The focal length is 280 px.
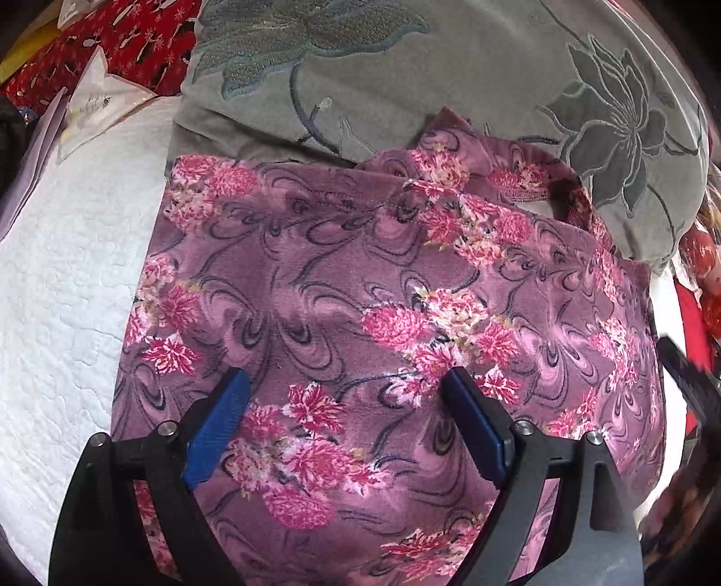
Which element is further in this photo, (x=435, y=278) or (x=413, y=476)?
(x=435, y=278)

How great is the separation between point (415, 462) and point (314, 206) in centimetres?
14.1

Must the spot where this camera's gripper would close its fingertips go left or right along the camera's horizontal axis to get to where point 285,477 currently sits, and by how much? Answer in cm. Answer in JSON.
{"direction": "left", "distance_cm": 2.8}

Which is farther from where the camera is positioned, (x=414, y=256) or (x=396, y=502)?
(x=414, y=256)

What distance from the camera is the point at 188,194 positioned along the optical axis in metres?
0.144

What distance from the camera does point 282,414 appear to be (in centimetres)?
10.8

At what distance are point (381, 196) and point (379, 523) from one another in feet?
0.538

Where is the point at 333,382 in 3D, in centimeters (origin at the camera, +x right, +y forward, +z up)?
(-0.8, 11.6, -3.7)

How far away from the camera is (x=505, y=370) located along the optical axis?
0.119 m

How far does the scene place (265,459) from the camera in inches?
3.91

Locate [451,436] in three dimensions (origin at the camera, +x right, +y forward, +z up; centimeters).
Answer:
(4.4, 10.6, -6.2)

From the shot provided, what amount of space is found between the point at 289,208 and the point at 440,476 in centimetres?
15.7

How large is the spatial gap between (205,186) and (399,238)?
4.80 inches

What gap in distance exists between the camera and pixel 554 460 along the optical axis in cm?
5.4

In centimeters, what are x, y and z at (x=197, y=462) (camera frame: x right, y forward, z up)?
(-4.6, 6.2, -4.9)

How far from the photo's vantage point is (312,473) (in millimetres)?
98

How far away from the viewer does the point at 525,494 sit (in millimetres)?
44

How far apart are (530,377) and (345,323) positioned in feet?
0.326

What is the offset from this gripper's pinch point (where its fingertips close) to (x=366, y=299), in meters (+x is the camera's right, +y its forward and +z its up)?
(0.007, 0.002, 0.033)

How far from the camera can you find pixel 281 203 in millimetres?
150

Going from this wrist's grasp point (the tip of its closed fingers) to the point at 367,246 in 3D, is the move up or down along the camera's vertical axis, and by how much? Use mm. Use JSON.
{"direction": "up", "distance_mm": 61}

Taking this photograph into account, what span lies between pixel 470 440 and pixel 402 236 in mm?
107

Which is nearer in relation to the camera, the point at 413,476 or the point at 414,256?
the point at 413,476

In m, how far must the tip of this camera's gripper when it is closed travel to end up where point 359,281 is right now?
0.042

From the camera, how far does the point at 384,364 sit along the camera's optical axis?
12.0cm
